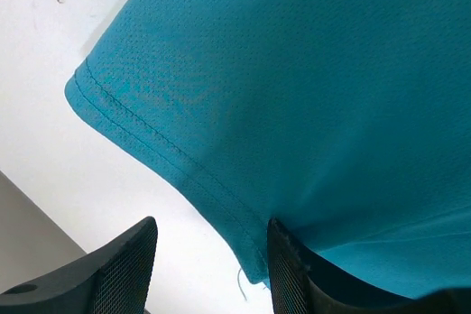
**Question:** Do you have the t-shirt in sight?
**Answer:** yes

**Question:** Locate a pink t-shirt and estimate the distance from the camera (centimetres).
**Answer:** no pink t-shirt visible

